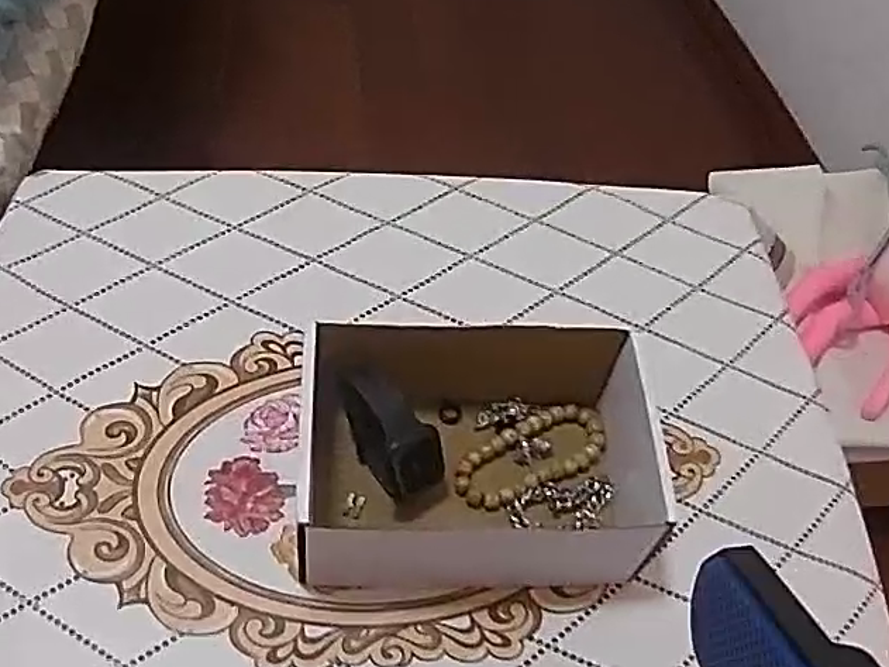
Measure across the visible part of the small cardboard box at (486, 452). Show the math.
Real size ≈ 13.5 cm
Edge pixels: (486, 327), (486, 585)
Apparent size = 585 − 327 = 258 px
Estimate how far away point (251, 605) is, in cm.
41.7
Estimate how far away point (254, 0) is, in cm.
164.3
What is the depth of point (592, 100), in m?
1.462
